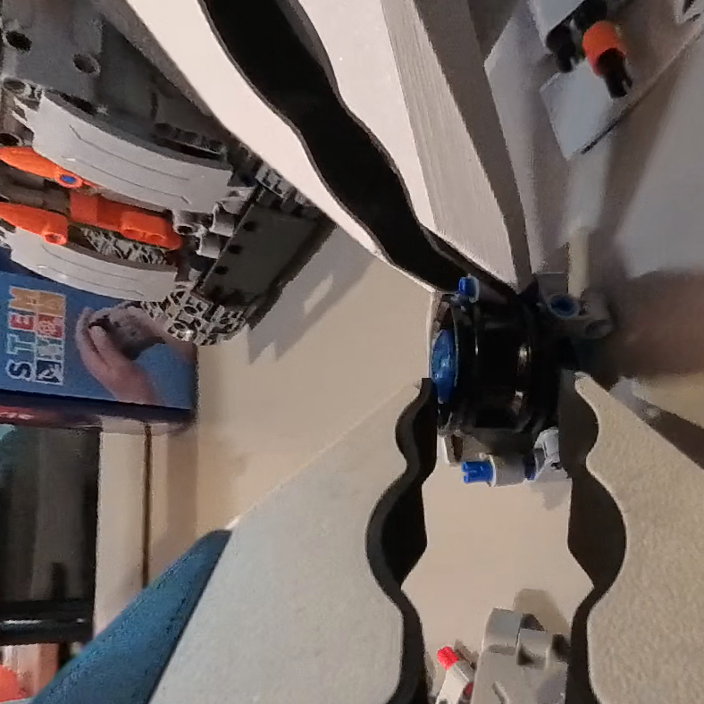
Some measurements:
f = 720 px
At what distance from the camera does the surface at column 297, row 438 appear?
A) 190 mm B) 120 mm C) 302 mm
C
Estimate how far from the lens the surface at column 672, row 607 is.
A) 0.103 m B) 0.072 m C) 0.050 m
B
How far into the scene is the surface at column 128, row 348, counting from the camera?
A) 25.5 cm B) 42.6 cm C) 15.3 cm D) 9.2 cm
B
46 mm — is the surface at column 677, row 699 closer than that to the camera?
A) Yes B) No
B
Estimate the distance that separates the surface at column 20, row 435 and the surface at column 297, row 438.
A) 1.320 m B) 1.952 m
A
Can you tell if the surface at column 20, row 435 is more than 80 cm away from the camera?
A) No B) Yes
B
